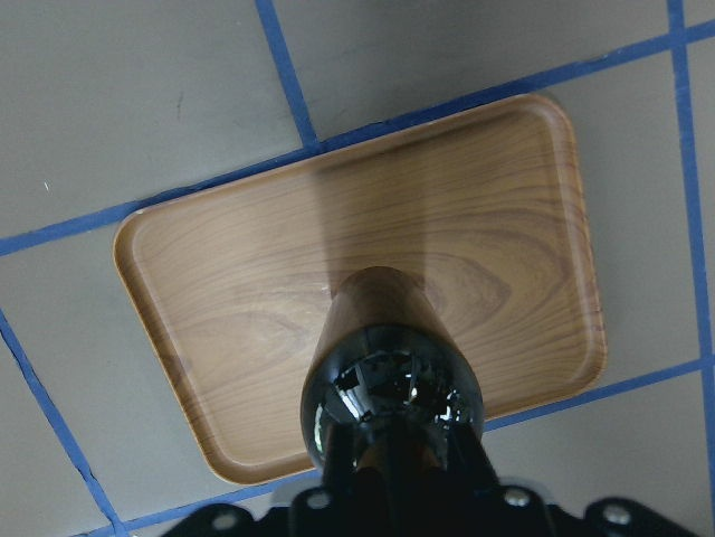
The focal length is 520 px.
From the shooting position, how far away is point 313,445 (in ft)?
0.652

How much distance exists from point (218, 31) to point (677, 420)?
445 millimetres

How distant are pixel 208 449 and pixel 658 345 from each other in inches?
13.90

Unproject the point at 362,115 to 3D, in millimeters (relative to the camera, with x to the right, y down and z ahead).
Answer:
(1, -99, 331)

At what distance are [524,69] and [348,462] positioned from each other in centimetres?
28.3

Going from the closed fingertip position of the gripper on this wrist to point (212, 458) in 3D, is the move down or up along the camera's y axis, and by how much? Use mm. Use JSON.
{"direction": "down", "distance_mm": 87}

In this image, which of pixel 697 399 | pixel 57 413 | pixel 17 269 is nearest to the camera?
pixel 17 269

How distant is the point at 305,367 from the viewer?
0.382 m

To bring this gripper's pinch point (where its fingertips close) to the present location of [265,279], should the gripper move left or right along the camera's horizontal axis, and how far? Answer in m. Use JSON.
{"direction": "left", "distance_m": 0.078}

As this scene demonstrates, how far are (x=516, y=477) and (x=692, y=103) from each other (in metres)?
0.306

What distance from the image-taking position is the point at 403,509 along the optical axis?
123 millimetres

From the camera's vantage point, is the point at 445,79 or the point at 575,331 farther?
the point at 575,331

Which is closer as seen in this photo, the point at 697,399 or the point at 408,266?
the point at 408,266

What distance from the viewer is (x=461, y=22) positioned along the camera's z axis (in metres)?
0.318

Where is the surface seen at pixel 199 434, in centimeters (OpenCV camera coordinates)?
(-12.2, 12.4, 39.1)

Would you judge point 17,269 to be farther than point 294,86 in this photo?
Yes

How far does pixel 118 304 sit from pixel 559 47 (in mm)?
337

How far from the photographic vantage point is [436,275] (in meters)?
0.366

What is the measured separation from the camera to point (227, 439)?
1.302 feet

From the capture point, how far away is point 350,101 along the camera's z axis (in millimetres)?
328

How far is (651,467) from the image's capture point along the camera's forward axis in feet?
1.414

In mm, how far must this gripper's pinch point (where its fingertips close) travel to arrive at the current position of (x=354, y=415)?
31

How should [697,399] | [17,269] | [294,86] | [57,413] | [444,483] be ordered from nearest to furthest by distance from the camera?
[444,483], [294,86], [17,269], [57,413], [697,399]

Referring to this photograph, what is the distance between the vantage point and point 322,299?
366 millimetres

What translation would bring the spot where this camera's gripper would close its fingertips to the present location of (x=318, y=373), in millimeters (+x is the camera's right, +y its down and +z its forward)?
(-29, -17, 47)

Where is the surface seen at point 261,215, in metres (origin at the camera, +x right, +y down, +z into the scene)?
(-0.066, -0.037, 0.346)

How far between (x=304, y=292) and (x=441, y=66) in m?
0.174
